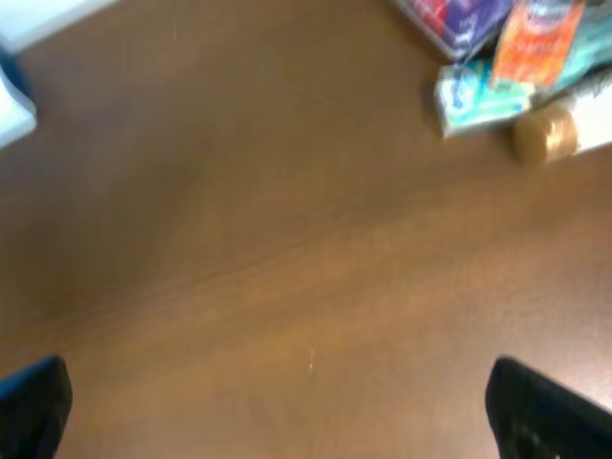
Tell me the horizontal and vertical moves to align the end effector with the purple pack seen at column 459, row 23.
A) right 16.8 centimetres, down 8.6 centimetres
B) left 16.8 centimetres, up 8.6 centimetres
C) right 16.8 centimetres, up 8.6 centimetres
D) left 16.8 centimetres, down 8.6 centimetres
C
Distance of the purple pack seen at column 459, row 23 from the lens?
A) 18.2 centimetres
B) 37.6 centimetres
B
